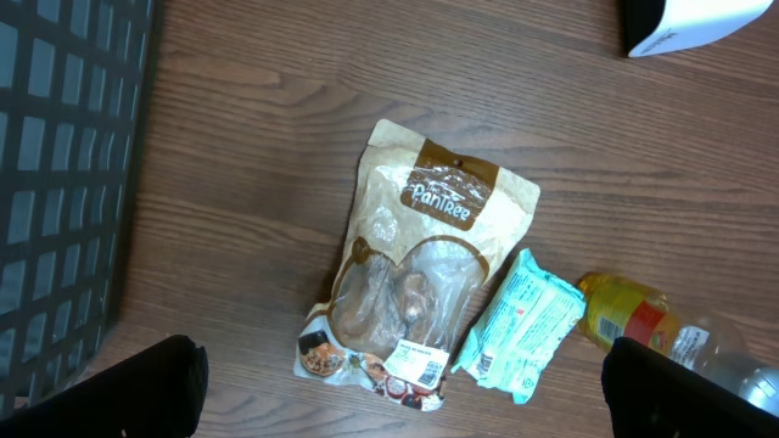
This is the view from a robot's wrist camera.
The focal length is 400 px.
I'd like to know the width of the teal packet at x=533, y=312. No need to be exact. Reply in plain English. Maybe 3 inches.
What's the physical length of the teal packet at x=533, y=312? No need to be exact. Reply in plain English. 5 inches or so.
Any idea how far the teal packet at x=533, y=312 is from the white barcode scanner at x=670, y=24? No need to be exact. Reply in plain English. roughly 10 inches
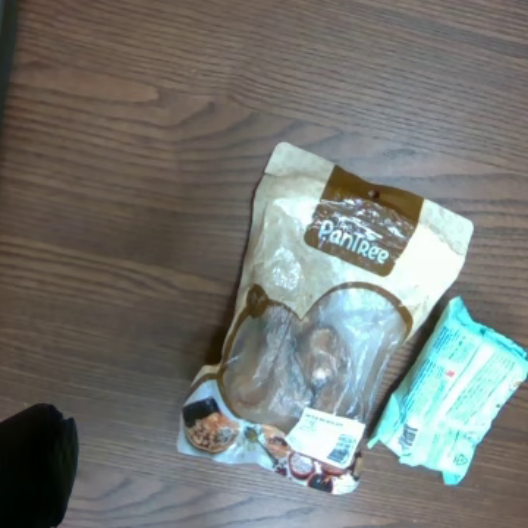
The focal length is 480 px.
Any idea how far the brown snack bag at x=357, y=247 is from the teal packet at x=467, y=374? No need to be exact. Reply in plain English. roughly 5 inches
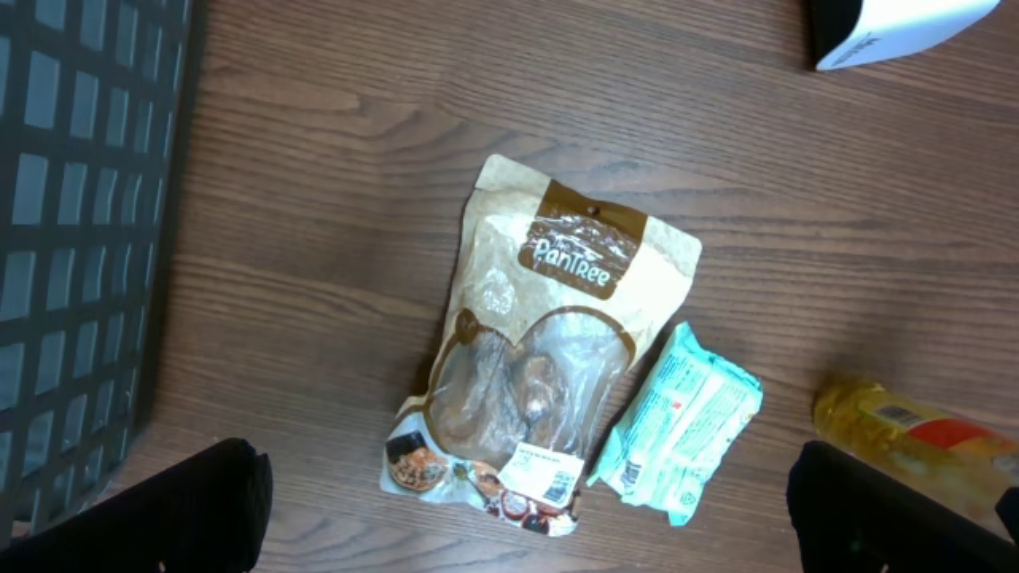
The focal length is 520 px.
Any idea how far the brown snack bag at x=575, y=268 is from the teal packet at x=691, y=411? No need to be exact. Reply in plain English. roughly 5 inches
